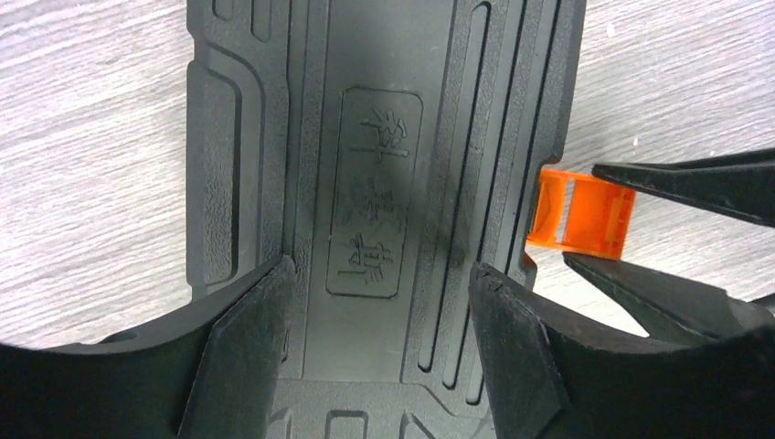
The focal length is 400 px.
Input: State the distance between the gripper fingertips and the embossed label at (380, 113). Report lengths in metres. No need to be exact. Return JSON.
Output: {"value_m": 0.06}
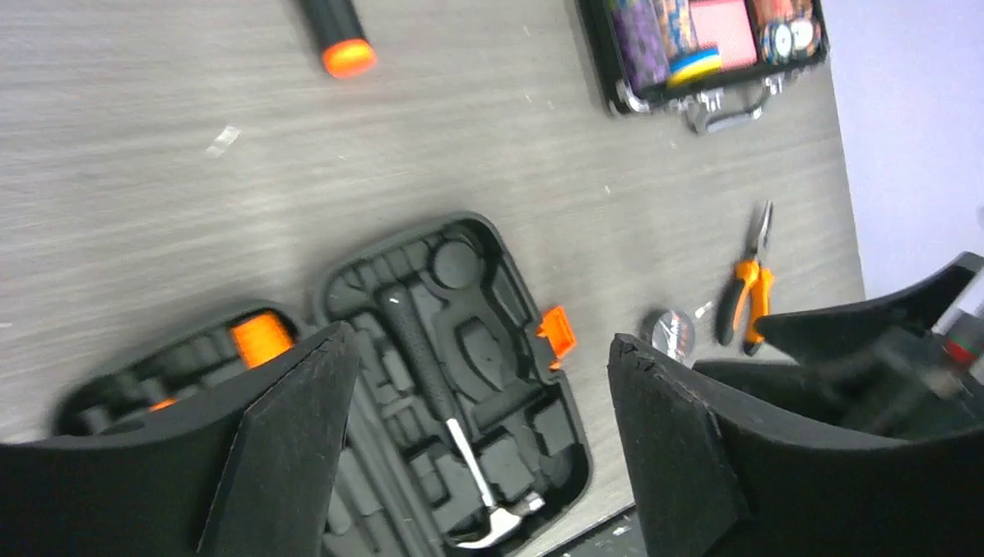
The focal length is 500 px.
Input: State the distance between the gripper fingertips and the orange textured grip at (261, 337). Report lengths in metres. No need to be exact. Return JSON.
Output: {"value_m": 0.20}
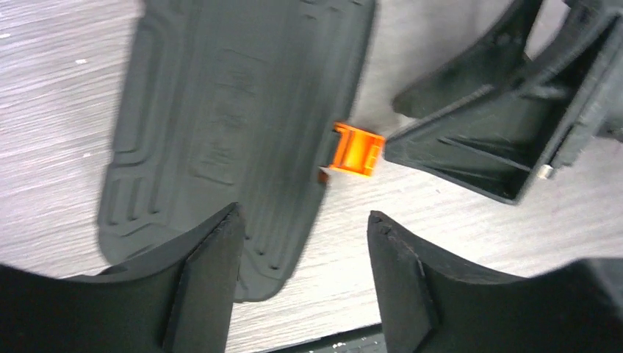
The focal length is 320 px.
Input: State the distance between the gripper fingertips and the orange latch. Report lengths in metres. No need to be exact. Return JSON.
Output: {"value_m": 0.12}
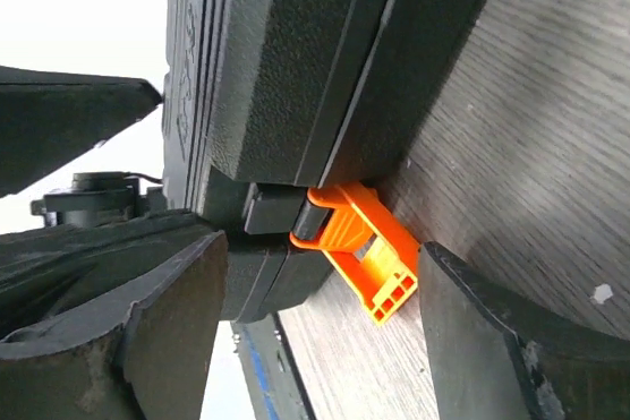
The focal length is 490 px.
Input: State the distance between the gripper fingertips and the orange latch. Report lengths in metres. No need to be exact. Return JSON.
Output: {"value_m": 0.04}
